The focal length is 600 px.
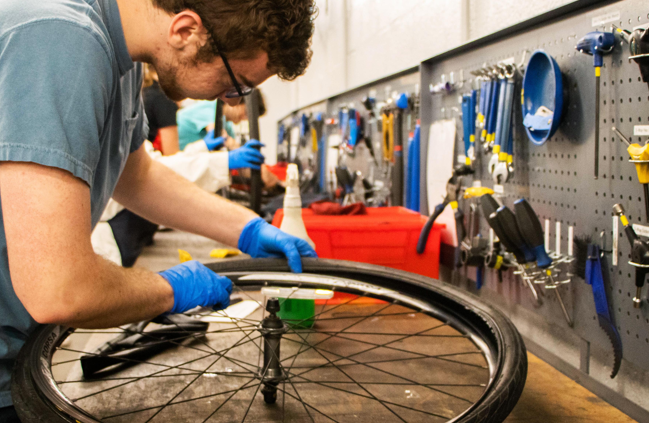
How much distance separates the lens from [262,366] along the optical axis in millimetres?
1128

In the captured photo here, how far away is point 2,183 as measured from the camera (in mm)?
716

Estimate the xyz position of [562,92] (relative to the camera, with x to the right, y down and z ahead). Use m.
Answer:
(0.46, -0.23, 1.16)

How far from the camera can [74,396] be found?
1067mm

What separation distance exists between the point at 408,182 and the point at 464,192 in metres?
0.65

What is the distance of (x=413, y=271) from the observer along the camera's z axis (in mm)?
1666

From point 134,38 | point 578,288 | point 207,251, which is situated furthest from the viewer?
point 207,251

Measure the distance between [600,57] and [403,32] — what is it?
2.20 meters

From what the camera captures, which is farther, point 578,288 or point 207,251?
point 207,251

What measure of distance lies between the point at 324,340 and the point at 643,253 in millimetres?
701

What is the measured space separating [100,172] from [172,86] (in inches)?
7.5

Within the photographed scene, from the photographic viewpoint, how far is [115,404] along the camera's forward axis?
1025 millimetres

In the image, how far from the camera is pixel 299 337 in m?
1.43

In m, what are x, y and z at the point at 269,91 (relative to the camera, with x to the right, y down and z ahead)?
(-0.95, -2.08, 10.37)

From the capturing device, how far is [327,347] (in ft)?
4.43

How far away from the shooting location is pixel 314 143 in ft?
14.7

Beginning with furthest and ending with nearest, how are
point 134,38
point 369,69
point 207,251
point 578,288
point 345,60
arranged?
point 345,60
point 369,69
point 207,251
point 578,288
point 134,38

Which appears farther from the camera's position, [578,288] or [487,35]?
[487,35]

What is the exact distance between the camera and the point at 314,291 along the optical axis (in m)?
1.31

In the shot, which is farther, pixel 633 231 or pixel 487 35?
pixel 487 35

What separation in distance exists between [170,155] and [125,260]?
806 mm

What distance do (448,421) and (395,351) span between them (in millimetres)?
502

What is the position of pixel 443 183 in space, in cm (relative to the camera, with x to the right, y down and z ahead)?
(37, -9, 186)
